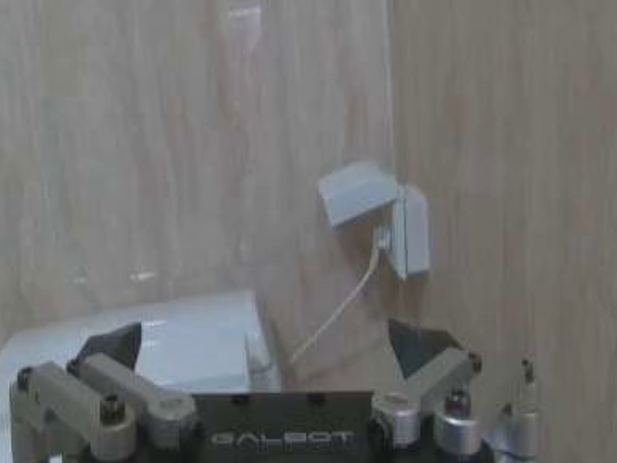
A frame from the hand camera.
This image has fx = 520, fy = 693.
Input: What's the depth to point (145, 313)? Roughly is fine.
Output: 33 inches.
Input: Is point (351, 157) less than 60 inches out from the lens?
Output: Yes.
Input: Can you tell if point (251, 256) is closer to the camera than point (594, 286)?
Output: No.
